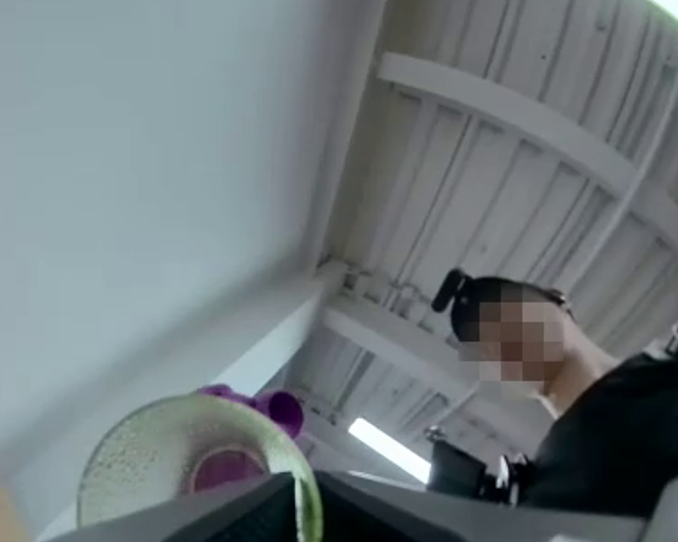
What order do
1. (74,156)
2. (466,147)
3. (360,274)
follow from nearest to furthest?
(74,156)
(466,147)
(360,274)

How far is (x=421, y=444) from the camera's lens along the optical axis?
2272mm

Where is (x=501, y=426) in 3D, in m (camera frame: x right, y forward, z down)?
(1.161, 1.547, 0.980)

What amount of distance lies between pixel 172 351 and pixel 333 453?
2.656 metres

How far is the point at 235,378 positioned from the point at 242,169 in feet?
2.839

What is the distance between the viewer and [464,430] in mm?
2003

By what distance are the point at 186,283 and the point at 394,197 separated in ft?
4.134

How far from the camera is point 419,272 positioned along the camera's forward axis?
1.769 metres

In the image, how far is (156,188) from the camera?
2.169 feet

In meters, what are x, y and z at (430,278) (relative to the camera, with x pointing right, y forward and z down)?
(0.584, 1.753, 0.034)

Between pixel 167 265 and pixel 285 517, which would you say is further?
pixel 167 265

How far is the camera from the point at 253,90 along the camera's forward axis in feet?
2.691

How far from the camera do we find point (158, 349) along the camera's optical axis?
0.873 metres

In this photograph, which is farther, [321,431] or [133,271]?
[321,431]

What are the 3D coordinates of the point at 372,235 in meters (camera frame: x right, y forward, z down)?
(0.221, 1.812, -0.233)

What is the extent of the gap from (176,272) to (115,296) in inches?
9.23

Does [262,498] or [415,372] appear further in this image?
[415,372]

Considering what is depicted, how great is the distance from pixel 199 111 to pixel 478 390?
1962mm

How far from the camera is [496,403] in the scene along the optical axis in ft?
5.050

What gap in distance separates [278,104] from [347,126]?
418 millimetres

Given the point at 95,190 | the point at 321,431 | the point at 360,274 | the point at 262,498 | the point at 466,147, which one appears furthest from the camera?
the point at 321,431

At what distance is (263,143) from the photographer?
98.6cm

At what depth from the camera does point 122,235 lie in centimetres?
60.9
